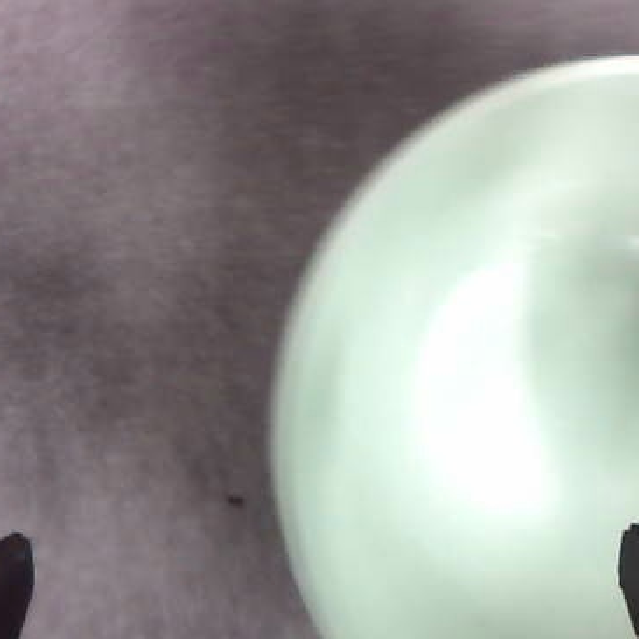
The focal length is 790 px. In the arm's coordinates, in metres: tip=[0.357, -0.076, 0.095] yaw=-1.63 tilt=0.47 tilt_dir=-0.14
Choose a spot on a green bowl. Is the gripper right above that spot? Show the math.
Green bowl: pixel (583, 317)
Where the gripper would land: (330, 533)
Gap right in the image ≈ 0.065 m
Gap up in the image ≈ 0.048 m
Image right, in the arm's axes = (cos(yaw), sin(yaw)) = (cos(-1.63), sin(-1.63)) = (-0.059, -0.998)
Image up, in the arm's axes = (-sin(yaw), cos(yaw)) = (0.998, -0.059)
Move = gap right * image right + gap up * image up = 0.065 * (-0.059, -0.998) + 0.048 * (0.998, -0.059) = (0.044, -0.068) m
Goal = tip + move = (0.357, -0.076) + (0.044, -0.068) = (0.401, -0.144) m
Distance to move = sqrt(0.044^2 + (-0.068)^2) = 0.081 m
Lined up (within 0.02 m)? 0.081 >= 0.02, so no
